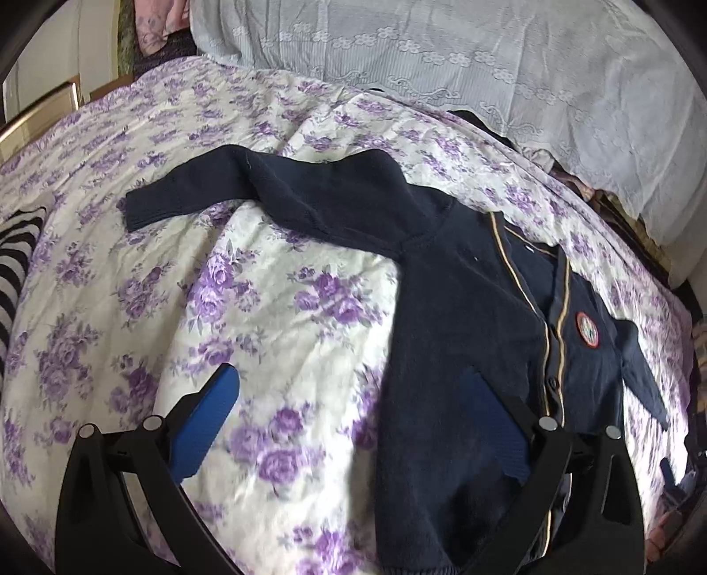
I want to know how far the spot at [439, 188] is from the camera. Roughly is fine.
328 millimetres
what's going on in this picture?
a dark navy button-up cardigan with a round badge is spread out on a bed with a floral sheet, with a gripper's two fingers in front of it.
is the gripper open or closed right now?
it's open, with its two fingers spread well apart.
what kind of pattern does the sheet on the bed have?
it has purple flowers printed on a white background.
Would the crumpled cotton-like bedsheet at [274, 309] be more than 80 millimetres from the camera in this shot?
Yes
